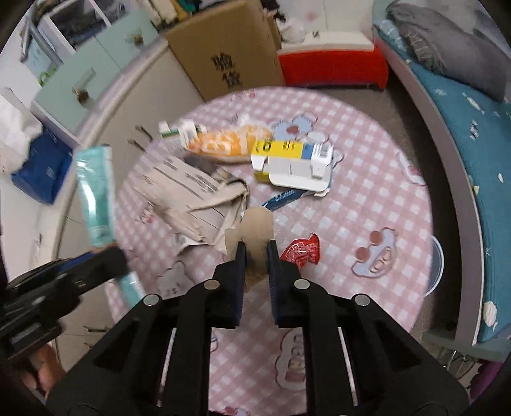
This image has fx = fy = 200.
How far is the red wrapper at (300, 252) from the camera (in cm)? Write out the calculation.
True span ≈ 2.8 cm
Edge pixels: (296, 239), (305, 264)
Span in the image = √((305 − 296)² + (264 − 239)²) = 27 px
Depth = focal length × true span ÷ span in the image = 200 × 2.8 ÷ 27 = 20.7 cm
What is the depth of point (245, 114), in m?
0.339
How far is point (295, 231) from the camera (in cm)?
22.7
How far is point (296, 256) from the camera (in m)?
0.198
